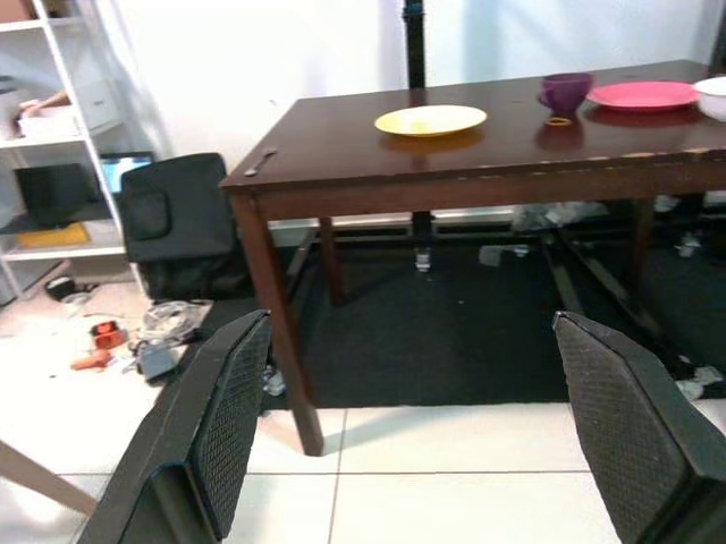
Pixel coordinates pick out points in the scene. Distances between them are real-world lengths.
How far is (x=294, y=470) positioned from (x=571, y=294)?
76.6cm

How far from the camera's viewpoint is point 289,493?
0.903m

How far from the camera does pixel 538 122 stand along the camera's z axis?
76.5cm

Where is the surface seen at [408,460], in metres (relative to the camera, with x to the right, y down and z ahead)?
(0.093, 0.398, 0.933)

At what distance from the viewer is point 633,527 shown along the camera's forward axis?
0.253 feet

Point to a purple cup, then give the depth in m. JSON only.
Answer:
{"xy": [564, 91], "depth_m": 0.786}

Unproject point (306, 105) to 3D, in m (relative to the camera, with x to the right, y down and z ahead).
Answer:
(-0.133, -0.376, 1.091)

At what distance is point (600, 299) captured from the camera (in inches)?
46.00

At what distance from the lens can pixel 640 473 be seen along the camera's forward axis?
75 millimetres

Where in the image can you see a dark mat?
(454, 328)

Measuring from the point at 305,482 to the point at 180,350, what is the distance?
0.595 metres

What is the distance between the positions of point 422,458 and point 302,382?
11.74 inches

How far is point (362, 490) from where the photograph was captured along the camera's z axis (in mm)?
893

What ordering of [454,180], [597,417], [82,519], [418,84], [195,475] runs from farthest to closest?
[418,84], [82,519], [454,180], [597,417], [195,475]

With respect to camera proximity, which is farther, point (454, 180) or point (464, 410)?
point (464, 410)

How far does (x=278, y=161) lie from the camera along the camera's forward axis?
29.56 inches

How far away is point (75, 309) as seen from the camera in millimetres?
1567

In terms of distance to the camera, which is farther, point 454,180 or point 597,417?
point 454,180

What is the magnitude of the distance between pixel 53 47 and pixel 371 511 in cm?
145.3
